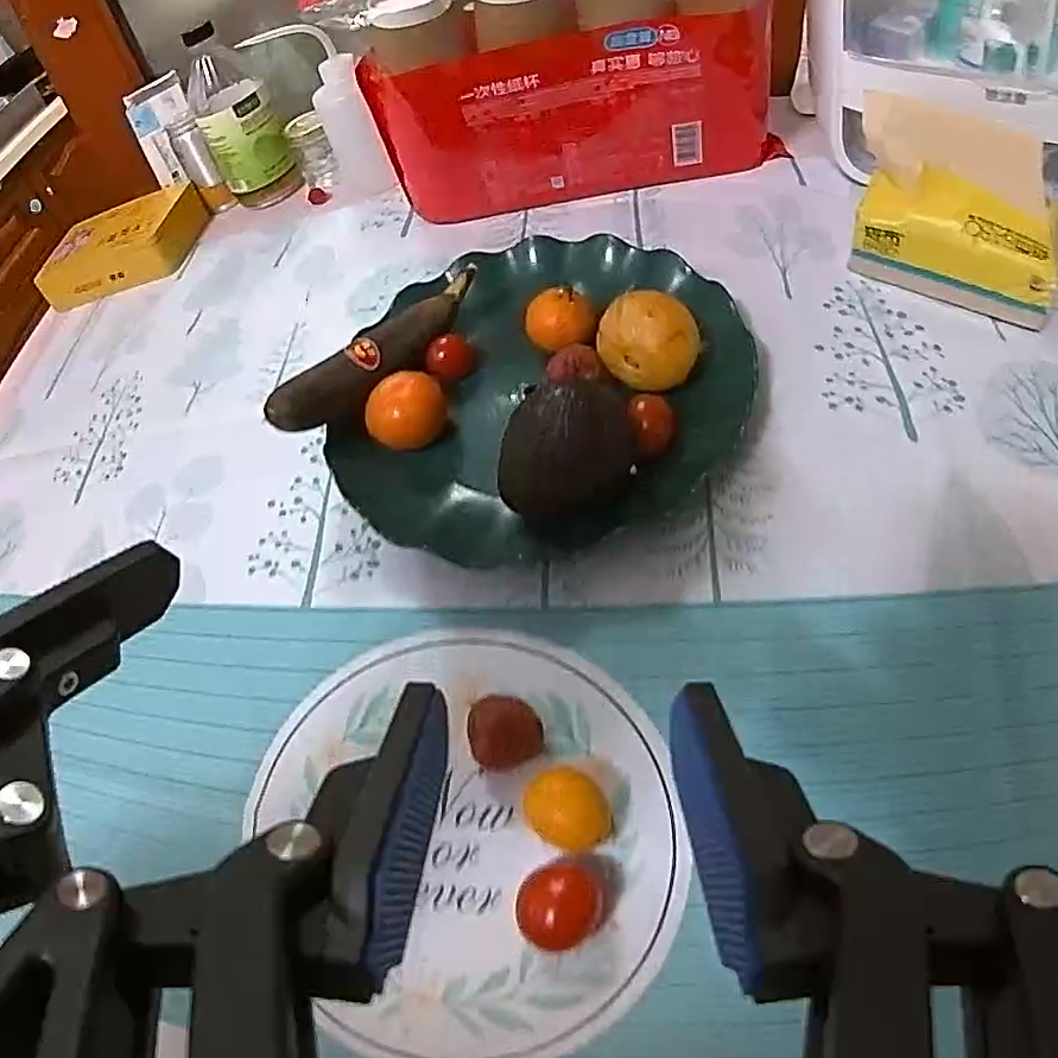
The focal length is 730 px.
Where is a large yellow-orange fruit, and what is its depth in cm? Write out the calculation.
Location: (646, 339)
Edges: (595, 341), (702, 341)
Size in pixels = 702 − 595 = 107 px
Actual size ≈ 5.6 cm
Depth = focal length × actual size ÷ size in pixels = 730 × 5.6 ÷ 107 = 38.2 cm
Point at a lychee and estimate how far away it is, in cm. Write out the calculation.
Location: (504, 730)
Edges: (469, 744), (539, 718)
Size in pixels = √((539 − 469)² + (744 − 718)²) = 75 px
Actual size ≈ 3.1 cm
Depth = focal length × actual size ÷ size in pixels = 730 × 3.1 ÷ 75 = 30.2 cm
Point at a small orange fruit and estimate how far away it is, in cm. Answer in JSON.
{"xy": [566, 808], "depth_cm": 26.0}
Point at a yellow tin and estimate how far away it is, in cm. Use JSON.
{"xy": [120, 244], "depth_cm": 56.3}
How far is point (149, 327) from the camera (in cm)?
54.7
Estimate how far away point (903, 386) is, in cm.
37.1
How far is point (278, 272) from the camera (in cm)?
54.4
